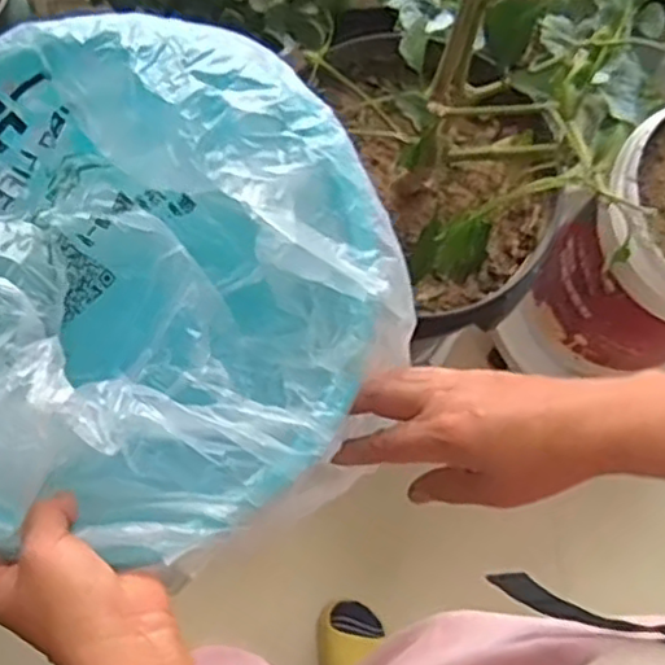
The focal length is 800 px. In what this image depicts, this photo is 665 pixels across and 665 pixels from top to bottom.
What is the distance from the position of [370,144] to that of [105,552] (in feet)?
2.31

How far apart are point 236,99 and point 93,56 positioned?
0.08m

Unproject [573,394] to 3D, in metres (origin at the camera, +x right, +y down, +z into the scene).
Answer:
(0.118, 0.034, 0.445)

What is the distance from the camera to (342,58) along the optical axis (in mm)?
1010

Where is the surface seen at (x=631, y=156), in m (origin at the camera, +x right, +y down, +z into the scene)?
(0.340, -0.203, 1.078)

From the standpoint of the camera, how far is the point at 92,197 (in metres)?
0.43

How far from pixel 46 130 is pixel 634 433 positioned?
34.9 cm

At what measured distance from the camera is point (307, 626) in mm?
1214

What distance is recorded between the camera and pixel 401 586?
125.0 cm

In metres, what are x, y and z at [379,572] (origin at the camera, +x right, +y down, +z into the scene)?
(0.065, 0.373, 1.252)

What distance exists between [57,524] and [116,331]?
4.52 inches

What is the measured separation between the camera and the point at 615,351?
4.038 ft

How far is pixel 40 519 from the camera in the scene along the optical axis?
0.37 m

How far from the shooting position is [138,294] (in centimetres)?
43.2

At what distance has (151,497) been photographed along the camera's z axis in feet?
1.31

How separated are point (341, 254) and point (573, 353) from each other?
3.156 feet

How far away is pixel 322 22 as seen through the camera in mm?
965
